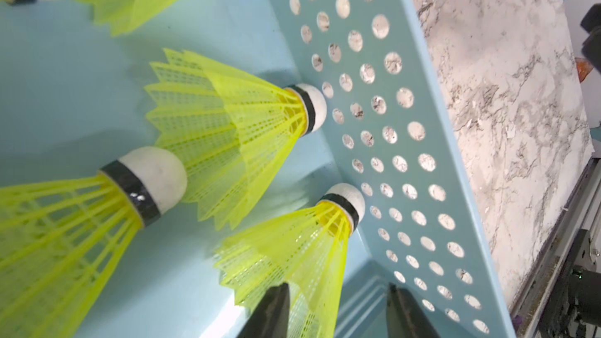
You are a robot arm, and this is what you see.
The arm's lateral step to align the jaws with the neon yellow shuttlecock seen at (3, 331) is 90 mm to the left.
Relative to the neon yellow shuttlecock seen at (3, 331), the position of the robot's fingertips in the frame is higher.
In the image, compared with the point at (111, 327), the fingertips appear higher.
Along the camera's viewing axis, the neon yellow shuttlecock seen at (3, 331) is 75 mm out.
